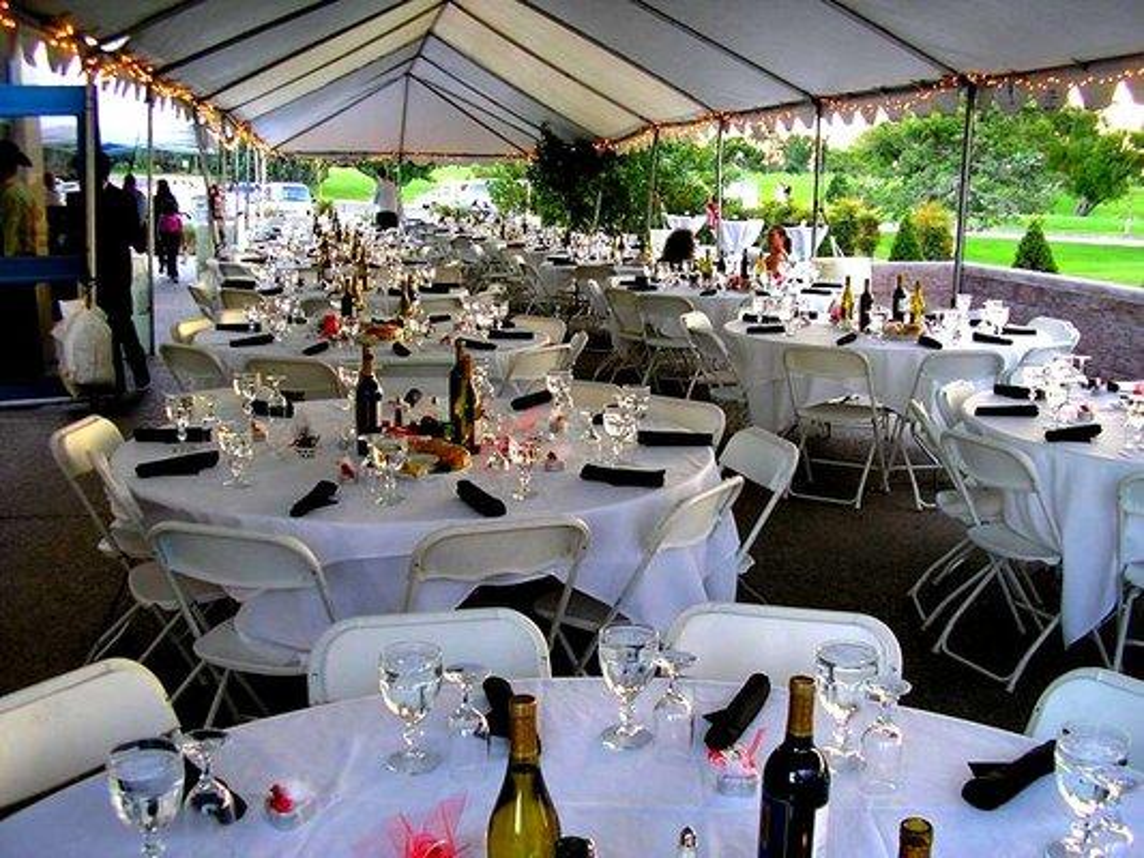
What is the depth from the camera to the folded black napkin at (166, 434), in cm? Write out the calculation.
Edges: (132, 435), (211, 435)
Real size parallel to the image plane ≈ 27.7 cm
Apparent size = 211 − 132 = 79 px
Focal length ≈ 1190 px
Distance = focal length × real size / apparent size = 1190 × 27.7 / 79 = 417.3 cm
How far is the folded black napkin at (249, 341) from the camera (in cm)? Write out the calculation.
Edges: (229, 343), (274, 338)
Real size parallel to the image plane ≈ 25.4 cm
Apparent size = √((274 − 229)² + (343 − 338)²) = 45 px
Distance = focal length × real size / apparent size = 1190 × 25.4 / 45 = 671.7 cm
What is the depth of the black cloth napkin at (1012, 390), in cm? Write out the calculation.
Edges: (993, 388), (1031, 394)
Real size parallel to the image plane ≈ 17.3 cm
Apparent size = √((1031 − 993)² + (394 − 388)²) = 38 px
Distance = focal length × real size / apparent size = 1190 × 17.3 / 38 = 541.8 cm
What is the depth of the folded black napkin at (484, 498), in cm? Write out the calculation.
Edges: (456, 484), (505, 515)
Real size parallel to the image plane ≈ 16.6 cm
Apparent size = √((505 − 456)² + (515 − 484)²) = 58 px
Distance = focal length × real size / apparent size = 1190 × 16.6 / 58 = 340.6 cm
